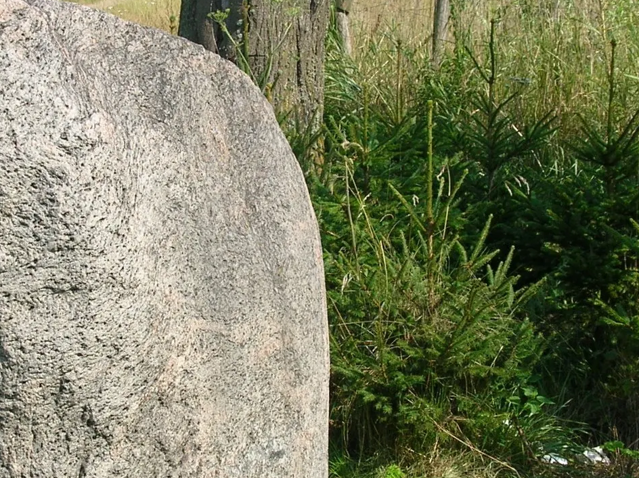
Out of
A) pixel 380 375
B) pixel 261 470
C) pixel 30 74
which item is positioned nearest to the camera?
pixel 30 74

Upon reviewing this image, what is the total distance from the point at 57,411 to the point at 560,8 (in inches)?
222

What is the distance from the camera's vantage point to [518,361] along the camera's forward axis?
178 inches

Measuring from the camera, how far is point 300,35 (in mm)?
5519

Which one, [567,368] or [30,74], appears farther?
[567,368]

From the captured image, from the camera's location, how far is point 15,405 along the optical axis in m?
2.38

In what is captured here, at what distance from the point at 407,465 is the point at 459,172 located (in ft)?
4.68

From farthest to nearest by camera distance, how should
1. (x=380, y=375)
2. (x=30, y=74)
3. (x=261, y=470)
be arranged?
(x=380, y=375) > (x=261, y=470) > (x=30, y=74)

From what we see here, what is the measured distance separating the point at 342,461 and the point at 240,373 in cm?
157

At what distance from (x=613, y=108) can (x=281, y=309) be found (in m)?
2.80

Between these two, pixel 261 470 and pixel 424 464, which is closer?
pixel 261 470

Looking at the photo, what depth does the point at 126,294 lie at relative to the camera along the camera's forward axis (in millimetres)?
2485

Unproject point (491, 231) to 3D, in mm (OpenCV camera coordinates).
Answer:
(731, -28, 5113)

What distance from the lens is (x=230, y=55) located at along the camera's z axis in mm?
5516

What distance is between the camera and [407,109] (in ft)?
19.2

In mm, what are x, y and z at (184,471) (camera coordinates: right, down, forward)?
(-313, 540, 2673)

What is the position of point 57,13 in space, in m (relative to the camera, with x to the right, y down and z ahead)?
(-0.59, -0.51, 2.60)

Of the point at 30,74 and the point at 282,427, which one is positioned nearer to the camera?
the point at 30,74

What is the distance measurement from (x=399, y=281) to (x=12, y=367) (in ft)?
7.13

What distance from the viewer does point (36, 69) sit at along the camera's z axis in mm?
2422

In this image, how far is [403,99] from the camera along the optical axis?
240 inches

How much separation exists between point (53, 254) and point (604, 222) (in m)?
2.99

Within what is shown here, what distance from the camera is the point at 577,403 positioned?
16.1ft
